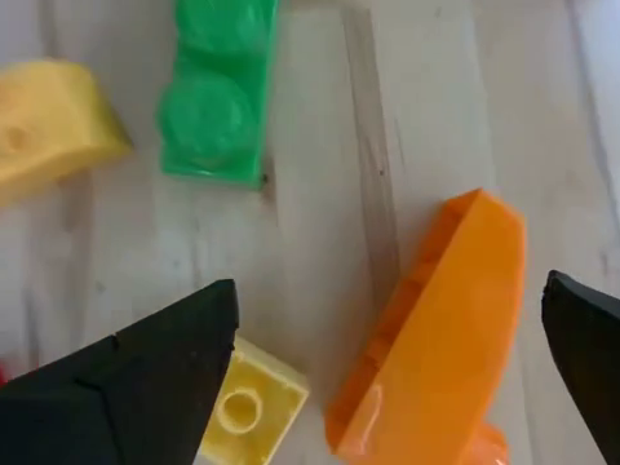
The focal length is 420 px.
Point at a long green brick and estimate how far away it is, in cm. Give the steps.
Position in the image: (215, 100)
Endpoints: (168, 85), (266, 94)
Size in pixels = √((266 - 168)² + (94 - 85)²) = 98 px
Physical size ≈ 3.1 cm
Distance from the camera = focal length · physical size / size in pixels = 420 · 3.1 / 98 = 13.3 cm
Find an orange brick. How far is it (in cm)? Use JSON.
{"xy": [437, 332], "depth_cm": 13.5}
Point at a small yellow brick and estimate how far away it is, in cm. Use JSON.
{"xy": [246, 410], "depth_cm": 13.5}
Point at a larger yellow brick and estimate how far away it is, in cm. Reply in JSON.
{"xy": [23, 123], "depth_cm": 13.3}
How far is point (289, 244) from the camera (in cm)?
16.3
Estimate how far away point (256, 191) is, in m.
0.16
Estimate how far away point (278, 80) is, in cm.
16.5
